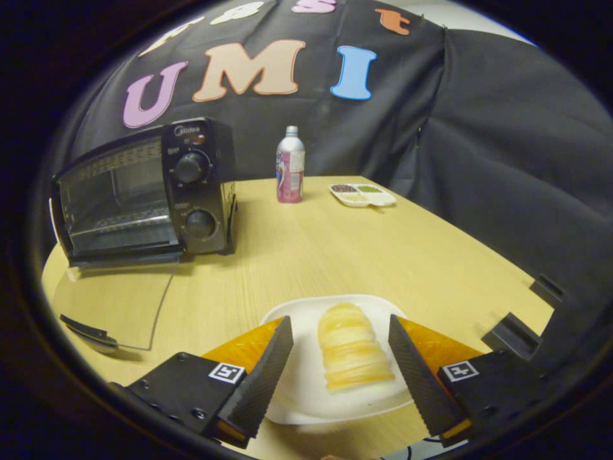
Camera-to-point 357,221 range (cm)?
Answer:
41.6 centimetres
closer to camera: point 502,292 or point 244,158?
Answer:
point 502,292
From the viewpoint of this shot, is point 470,301 under 8 centimetres away? Return a boolean.
Answer:
false
What depth would a depth sensor at the camera report for point 435,110 (cm)?
Answer:
65.2 centimetres
Which is at less depth: point 204,110 or point 182,248?
Answer:
point 182,248
